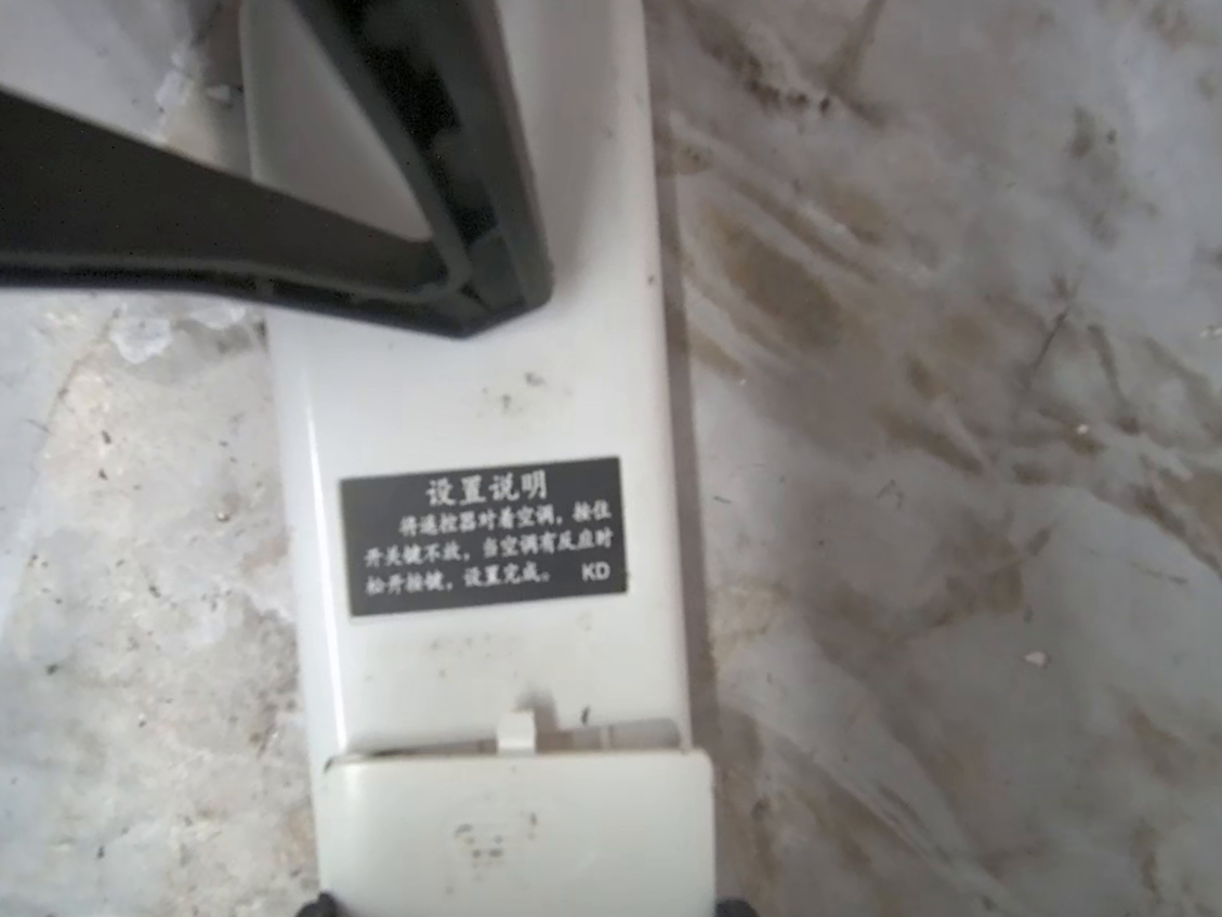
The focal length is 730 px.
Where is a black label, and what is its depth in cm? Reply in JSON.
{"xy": [465, 538], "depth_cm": 9.6}
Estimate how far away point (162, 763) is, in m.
0.11
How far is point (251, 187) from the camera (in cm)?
7.0
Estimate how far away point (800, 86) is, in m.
0.11
